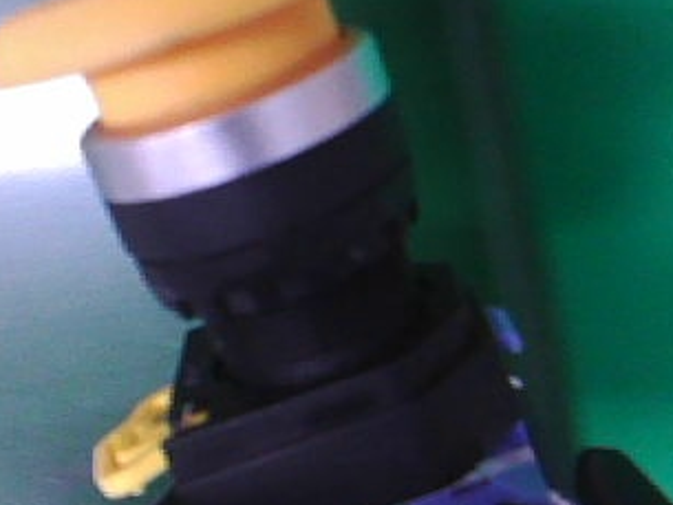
Along the camera's viewing axis, pixel 58,329 is one hundred eighty-four millimetres out.
Pixel 129,411 is farther from the camera than pixel 294,93 by ninety-six millimetres.
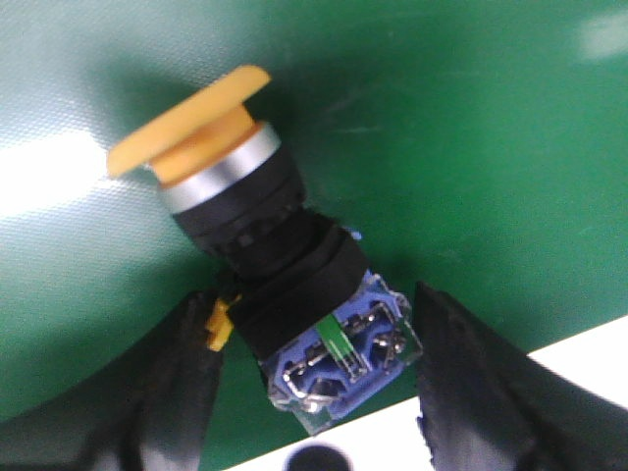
Along the camera's viewing axis, pixel 156,122 is eighty-six millimetres out.
Pixel 360,132 is farther from the camera than pixel 136,407 by forty-four millimetres.
